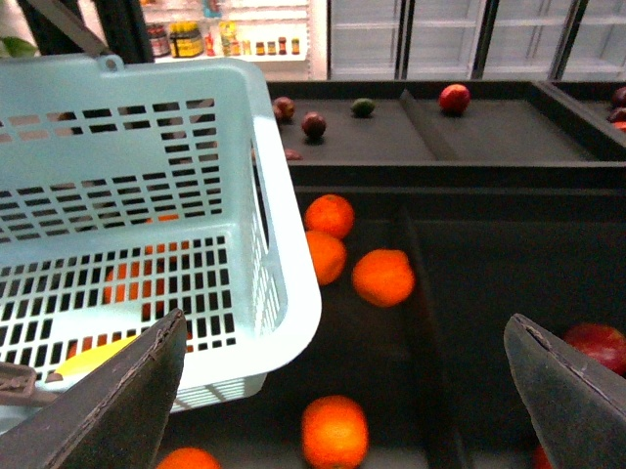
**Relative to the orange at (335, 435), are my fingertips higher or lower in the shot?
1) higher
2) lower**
1

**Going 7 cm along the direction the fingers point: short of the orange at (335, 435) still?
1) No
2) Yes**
2

